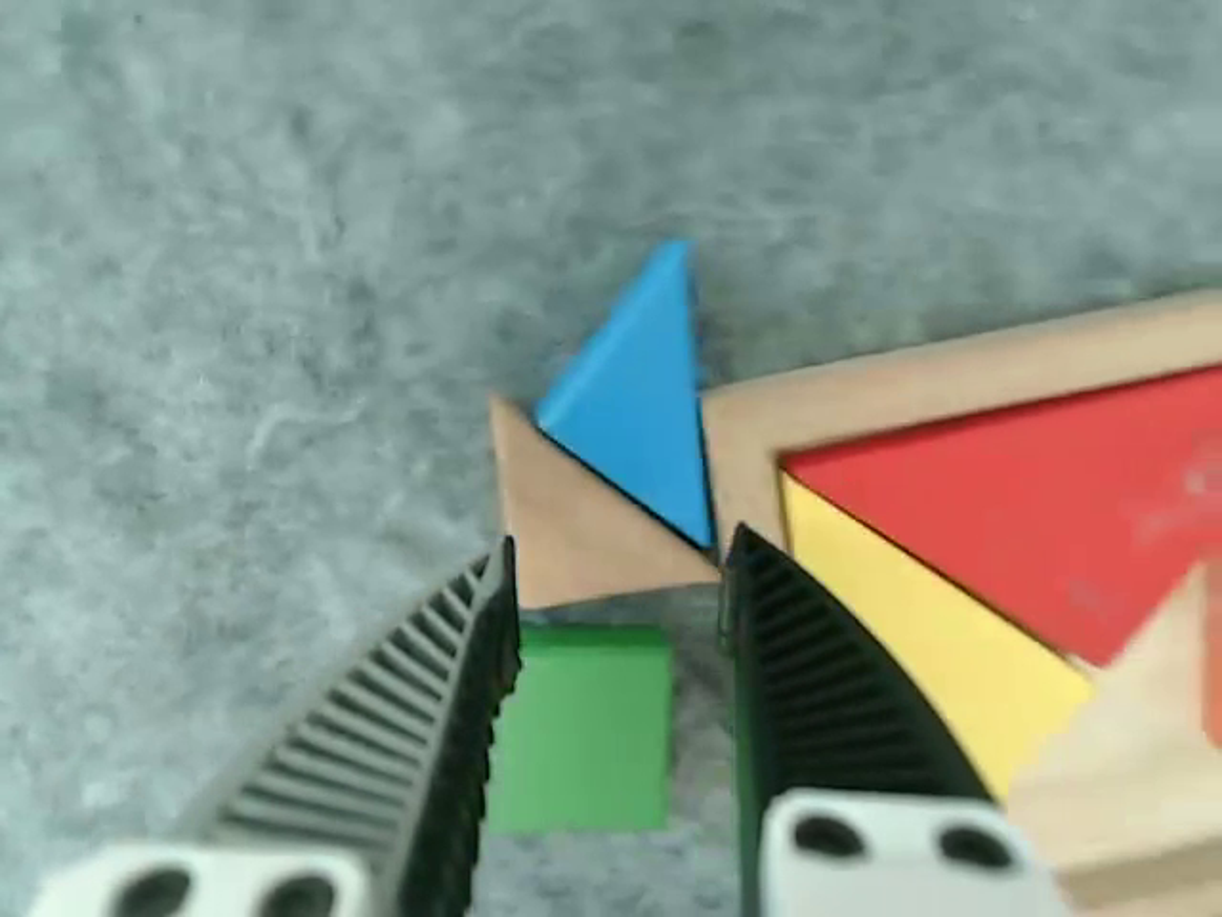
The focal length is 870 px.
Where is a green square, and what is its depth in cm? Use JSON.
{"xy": [581, 730], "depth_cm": 14.5}
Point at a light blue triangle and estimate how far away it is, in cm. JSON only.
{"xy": [632, 392], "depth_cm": 13.1}
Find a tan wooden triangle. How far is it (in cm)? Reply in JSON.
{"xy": [573, 535], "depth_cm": 14.1}
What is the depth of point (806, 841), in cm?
7.5
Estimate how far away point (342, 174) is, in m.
0.125
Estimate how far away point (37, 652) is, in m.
0.143
